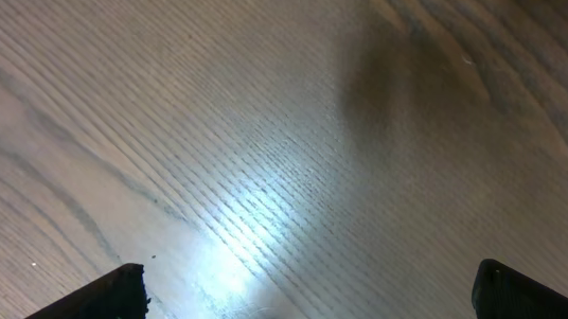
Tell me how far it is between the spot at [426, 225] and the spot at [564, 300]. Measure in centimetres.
14.3 centimetres
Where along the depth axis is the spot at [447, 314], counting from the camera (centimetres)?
21.0 centimetres
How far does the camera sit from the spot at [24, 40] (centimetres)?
24.5 centimetres
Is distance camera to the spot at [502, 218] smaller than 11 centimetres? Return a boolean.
false
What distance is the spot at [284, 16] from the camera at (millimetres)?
204 millimetres
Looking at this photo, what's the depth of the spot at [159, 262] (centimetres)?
25.0 centimetres
